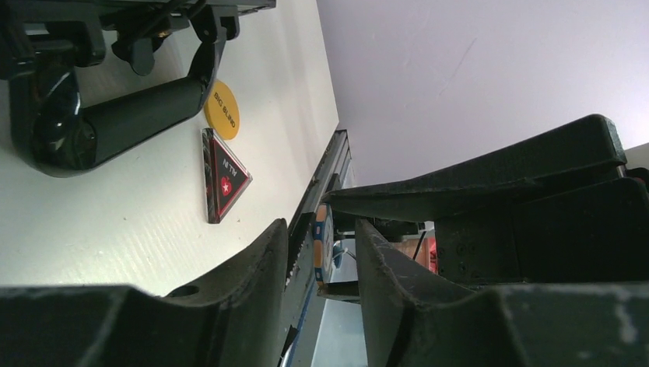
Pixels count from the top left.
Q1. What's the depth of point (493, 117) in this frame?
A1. roughly 74.5 cm

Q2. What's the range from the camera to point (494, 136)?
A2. roughly 76.3 cm

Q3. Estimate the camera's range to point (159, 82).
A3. roughly 20.8 cm

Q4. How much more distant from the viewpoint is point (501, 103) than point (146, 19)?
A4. roughly 58.4 cm

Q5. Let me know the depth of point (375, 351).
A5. roughly 9.2 cm

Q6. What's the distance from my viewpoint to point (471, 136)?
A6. roughly 77.5 cm

